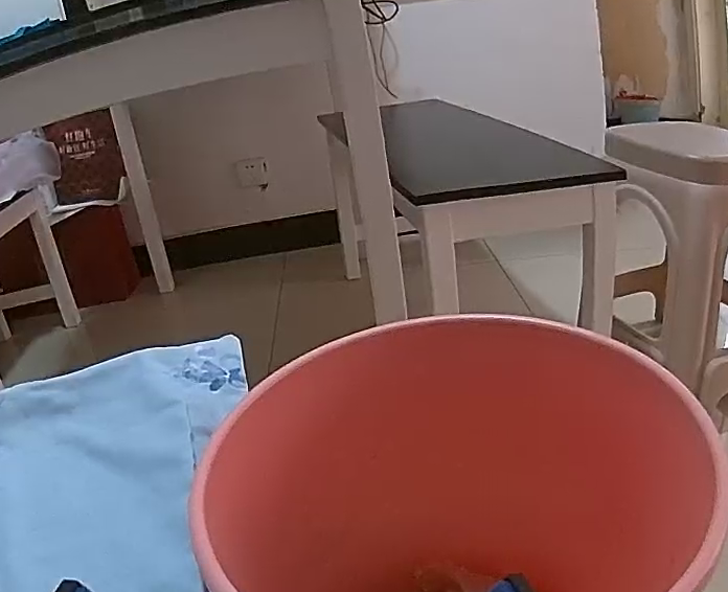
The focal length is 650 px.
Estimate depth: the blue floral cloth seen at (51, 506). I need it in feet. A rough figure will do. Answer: around 1 foot
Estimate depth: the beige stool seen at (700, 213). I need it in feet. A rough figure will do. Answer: around 3 feet
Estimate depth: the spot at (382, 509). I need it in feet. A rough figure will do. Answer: around 1 foot
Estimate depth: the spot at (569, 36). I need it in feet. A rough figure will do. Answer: around 6 feet
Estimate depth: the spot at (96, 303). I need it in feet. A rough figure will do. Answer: around 6 feet
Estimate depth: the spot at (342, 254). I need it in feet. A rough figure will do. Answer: around 6 feet
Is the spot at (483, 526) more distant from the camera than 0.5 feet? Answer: yes
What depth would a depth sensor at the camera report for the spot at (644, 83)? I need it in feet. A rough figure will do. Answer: around 10 feet
